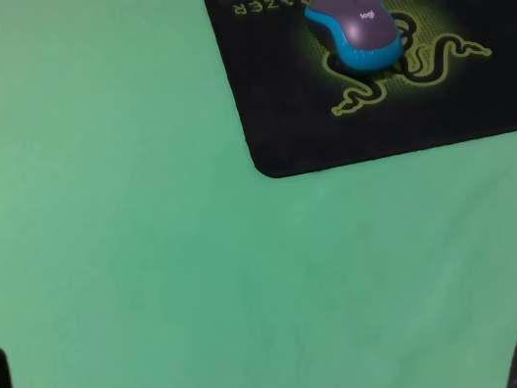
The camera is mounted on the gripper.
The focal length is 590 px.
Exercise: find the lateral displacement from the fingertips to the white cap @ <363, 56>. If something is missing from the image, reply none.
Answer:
none
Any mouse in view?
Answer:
yes
